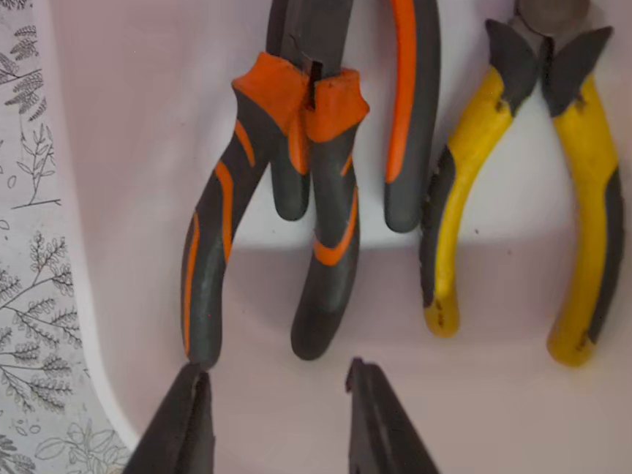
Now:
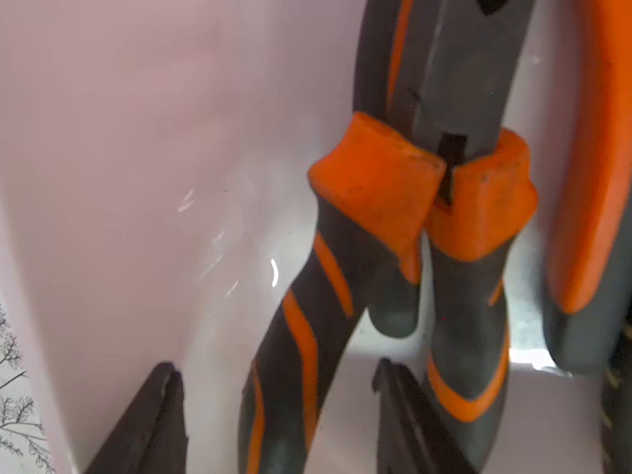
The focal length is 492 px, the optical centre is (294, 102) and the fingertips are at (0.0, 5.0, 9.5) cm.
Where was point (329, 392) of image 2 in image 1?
[238, 218]
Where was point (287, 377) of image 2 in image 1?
[214, 205]
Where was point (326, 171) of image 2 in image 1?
[241, 80]
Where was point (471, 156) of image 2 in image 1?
[325, 76]
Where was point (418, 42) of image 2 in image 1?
[294, 7]
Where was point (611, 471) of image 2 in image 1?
[424, 299]
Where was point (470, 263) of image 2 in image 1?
[326, 143]
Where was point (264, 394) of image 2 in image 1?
[197, 215]
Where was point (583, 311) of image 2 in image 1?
[397, 179]
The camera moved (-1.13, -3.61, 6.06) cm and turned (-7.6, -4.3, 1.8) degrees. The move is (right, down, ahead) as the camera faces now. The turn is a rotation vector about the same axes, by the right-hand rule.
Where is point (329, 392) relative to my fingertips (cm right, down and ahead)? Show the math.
Same point in image 1: (238, 218)
Lens distortion: small
Corrected for the turn = (238, 218) rotated by (7.6, 4.3, -1.8) degrees = (279, 151)
Shift in y = 151 - 392 = -241 px
Pixels from centre = 151 - 102 = 49 px
Depth = (focal length * move down - pixels from centre * move ahead) / shift = (492 * (-3.61) - 49 * 6.06) / (-241) = (-1776.12 - 296.94) / (-241) = -2073.06 / (-241) = 8.6 cm
Right of the camera ~ 0.6 cm
Down from the camera ~ 4.8 cm
Offset = (right, down, depth) - fingertips = (0.6, 4.8, 8.6) - (0.0, 5.0, 9.5) = (0.6, -0.2, -0.9) cm
Between the fingers? yes
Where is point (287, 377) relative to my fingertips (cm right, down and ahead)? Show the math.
Same point in image 1: (214, 205)
Lens distortion: small
Corrected for the turn = (214, 205) rotated by (7.6, 4.3, -1.8) degrees = (255, 140)
Shift in y = 140 - 377 = -237 px
Pixels from centre = 140 - 102 = 38 px
Depth = (focal length * move down - pixels from centre * move ahead) / shift = (492 * (-3.61) - 38 * 6.06) / (-237) = (-1776.12 - 230.28) / (-237) = -2006.4 / (-237) = 8.5 cm
Right of the camera ~ -0.1 cm
Down from the camera ~ 4.4 cm
Offset = (right, down, depth) - fingertips = (-0.1, 4.4, 8.5) - (0.0, 5.0, 9.5) = (-0.1, -0.6, -1.0) cm
Between the fingers? maybe
